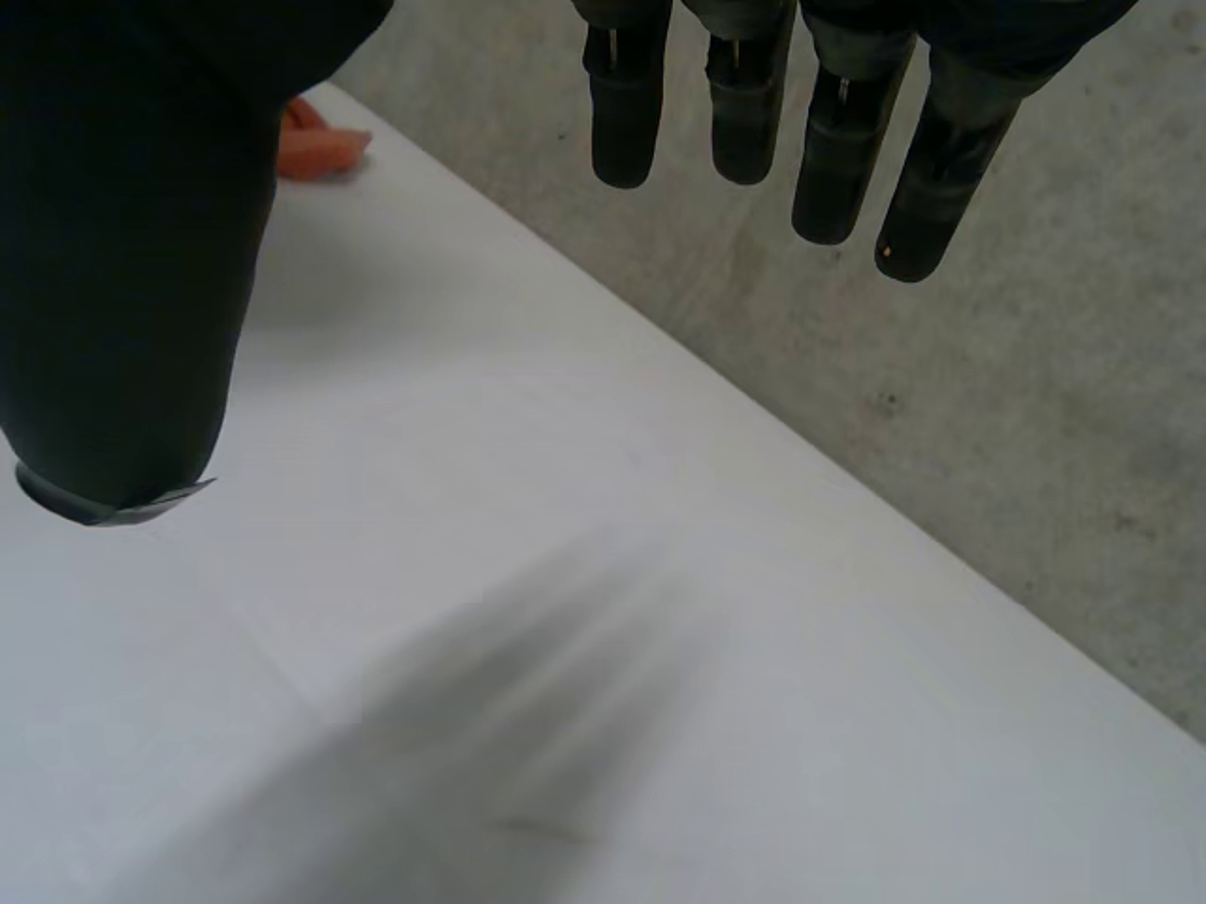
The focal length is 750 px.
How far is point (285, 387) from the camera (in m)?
0.380
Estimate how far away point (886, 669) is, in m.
0.445
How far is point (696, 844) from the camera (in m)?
0.283
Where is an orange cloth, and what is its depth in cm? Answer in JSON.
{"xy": [321, 134], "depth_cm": 59.1}
